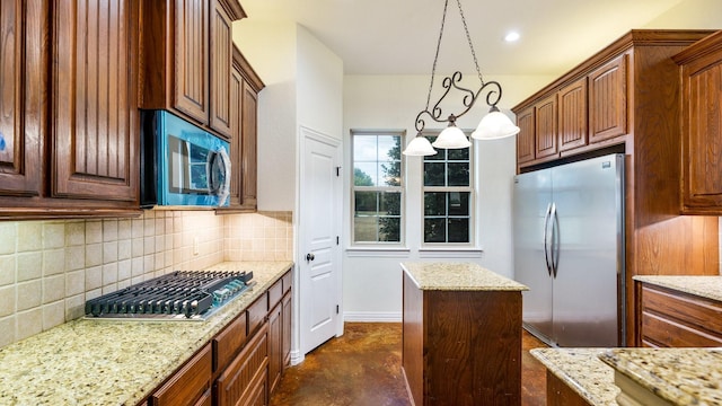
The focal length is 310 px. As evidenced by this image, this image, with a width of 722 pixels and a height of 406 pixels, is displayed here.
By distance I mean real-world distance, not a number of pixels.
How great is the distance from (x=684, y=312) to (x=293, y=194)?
2.84 meters

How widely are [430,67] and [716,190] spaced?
271 cm

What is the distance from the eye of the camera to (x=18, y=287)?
1140 millimetres

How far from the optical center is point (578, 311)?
2.67m

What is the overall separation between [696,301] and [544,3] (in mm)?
2404

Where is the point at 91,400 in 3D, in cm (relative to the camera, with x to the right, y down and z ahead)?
(-67, 50, 78)

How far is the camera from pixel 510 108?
3.92m

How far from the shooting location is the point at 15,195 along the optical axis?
2.54ft

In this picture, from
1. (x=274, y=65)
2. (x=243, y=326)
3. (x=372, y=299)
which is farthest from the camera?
(x=372, y=299)

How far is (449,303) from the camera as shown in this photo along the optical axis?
1.85m

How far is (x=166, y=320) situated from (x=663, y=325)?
2892 mm

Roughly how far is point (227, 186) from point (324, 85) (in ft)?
6.18

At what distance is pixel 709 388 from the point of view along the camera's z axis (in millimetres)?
468

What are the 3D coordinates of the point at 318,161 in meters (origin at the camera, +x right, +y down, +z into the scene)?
(-0.42, -0.41, 3.11)

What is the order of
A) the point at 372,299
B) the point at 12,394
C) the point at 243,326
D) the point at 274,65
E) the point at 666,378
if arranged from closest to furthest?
the point at 666,378 < the point at 12,394 < the point at 243,326 < the point at 274,65 < the point at 372,299

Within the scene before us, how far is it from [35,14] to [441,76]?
3780 mm

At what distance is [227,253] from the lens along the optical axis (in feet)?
9.17

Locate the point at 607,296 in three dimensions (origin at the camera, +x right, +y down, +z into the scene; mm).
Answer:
(1890, 714, 2389)

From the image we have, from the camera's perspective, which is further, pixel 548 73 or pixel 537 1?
pixel 548 73

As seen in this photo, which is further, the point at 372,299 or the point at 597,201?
the point at 372,299

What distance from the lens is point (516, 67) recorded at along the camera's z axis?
3707mm

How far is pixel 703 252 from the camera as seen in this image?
2.26 meters

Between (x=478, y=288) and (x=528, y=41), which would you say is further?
(x=528, y=41)
